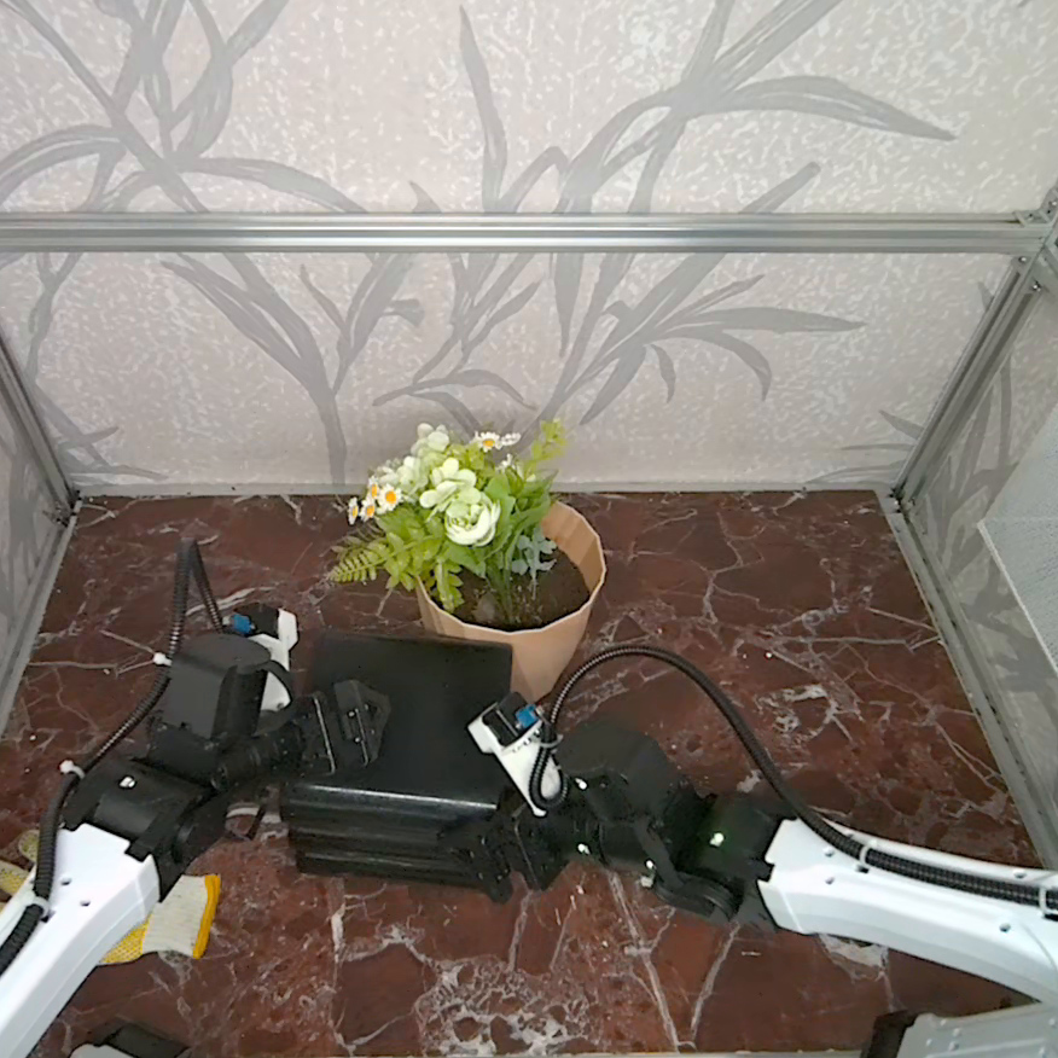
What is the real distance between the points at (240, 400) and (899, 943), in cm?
94.5
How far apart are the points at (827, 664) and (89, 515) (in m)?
0.972
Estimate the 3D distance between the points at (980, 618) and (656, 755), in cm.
74.9
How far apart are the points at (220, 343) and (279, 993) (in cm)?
73.3
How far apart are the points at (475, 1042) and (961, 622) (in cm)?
81.2
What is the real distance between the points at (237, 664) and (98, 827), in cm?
13.2
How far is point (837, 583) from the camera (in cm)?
113.0
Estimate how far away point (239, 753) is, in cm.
64.7
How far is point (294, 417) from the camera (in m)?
1.183
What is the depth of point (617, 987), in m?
0.824
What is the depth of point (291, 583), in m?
1.128
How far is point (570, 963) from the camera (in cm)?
84.2
